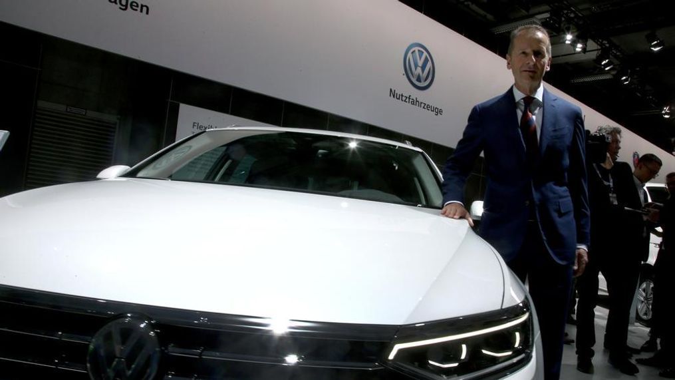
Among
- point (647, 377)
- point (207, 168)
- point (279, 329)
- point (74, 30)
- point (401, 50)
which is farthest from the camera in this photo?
point (401, 50)

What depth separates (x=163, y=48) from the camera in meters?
4.26

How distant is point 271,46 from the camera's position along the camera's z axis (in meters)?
4.92

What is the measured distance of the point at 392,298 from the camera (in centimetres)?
82

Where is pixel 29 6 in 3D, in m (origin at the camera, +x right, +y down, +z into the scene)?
(-2.34, -1.40, 3.60)

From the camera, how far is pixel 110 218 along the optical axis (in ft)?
3.34

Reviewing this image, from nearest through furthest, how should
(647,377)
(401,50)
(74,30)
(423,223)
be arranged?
1. (423,223)
2. (647,377)
3. (74,30)
4. (401,50)

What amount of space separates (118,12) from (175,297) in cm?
396

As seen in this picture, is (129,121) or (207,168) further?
(129,121)

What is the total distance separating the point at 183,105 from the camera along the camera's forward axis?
4.96 metres

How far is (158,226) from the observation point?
38.9 inches

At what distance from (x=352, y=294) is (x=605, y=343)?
149 inches

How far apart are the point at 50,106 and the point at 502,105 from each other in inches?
178

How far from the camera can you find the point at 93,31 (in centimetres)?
389

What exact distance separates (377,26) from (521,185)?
474cm

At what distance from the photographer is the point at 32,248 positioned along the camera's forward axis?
0.86 m

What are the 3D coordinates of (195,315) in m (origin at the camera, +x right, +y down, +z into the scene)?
(-0.22, 0.20, 0.74)

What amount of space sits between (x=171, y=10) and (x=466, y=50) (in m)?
4.58

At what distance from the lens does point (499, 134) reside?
5.65ft

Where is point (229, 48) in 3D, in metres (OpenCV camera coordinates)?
(-1.06, -1.38, 4.64)

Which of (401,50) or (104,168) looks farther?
(401,50)

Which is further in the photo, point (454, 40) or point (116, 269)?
point (454, 40)

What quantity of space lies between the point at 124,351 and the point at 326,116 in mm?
5679
